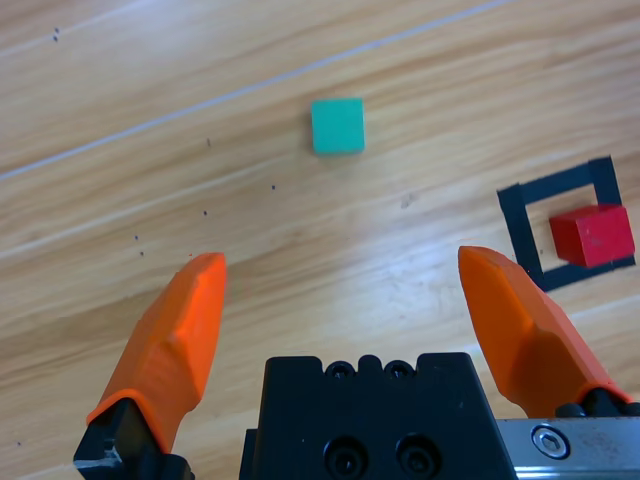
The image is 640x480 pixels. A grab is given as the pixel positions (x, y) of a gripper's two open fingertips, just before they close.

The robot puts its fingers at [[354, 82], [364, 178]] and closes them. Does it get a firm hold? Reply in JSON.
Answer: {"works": true}

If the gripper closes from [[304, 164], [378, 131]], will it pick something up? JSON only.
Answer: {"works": true}

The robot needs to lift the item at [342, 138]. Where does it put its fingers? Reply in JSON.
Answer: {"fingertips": [[302, 133], [374, 130]]}

